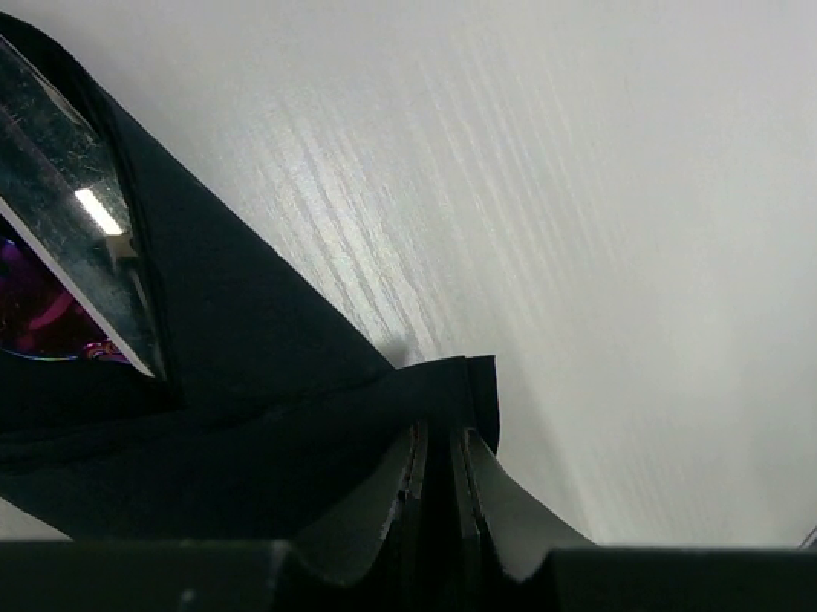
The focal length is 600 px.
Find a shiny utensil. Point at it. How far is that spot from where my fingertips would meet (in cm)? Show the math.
Where the fingertips would meet: at (436, 444), depth ≈ 14.9 cm
Shiny utensil: at (31, 153), depth ≈ 10.8 cm
Forward = object depth − fingertip depth = 10.8 − 14.9 = -4.1 cm
Right of the fingertips ≈ -7.2 cm
Down from the fingertips ≈ -5.7 cm
Total distance = √(forward² + right² + down²) = √((-4.1)² + (-7.2)² + (-5.7)²) = 10.1 cm
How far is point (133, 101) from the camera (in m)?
0.12
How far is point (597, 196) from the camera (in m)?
0.19
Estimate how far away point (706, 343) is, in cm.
23.0
